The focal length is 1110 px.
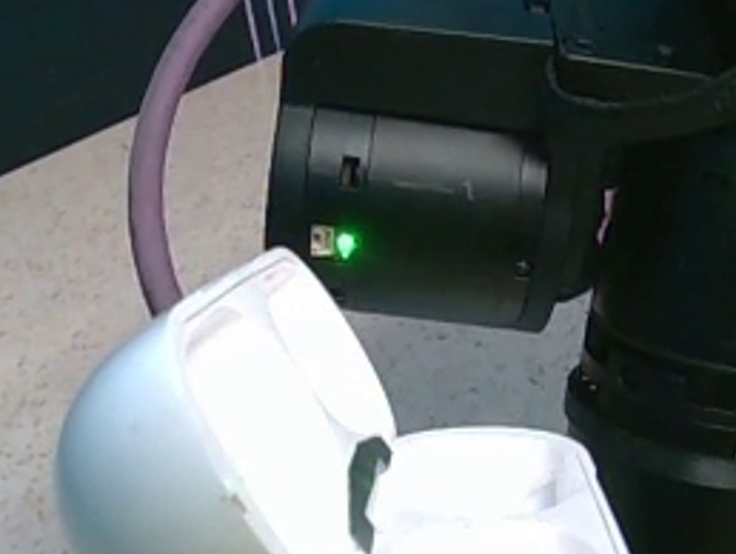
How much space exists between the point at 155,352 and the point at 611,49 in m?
0.151

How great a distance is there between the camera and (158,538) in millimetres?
64

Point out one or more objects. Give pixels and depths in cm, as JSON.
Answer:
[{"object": "lid", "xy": [184, 486], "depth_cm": 6.3}]

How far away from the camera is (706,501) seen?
0.734 feet

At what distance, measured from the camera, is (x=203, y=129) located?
71.6cm

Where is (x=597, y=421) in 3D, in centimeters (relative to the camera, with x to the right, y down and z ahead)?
(4.9, 3.1, 23.4)

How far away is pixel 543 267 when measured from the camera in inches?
8.31

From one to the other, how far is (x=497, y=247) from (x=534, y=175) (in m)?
0.015

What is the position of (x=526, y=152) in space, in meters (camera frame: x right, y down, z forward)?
(0.030, -0.023, 0.208)

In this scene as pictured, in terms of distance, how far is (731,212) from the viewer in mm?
204

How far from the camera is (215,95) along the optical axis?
757 mm

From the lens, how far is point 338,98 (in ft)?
0.679

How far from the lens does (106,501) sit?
0.210ft

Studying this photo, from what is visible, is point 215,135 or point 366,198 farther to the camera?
point 215,135

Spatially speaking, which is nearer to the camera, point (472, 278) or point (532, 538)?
point (532, 538)

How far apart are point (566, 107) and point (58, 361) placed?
38.0 centimetres

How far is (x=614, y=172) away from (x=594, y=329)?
1.43 inches

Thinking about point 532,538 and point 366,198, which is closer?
point 532,538
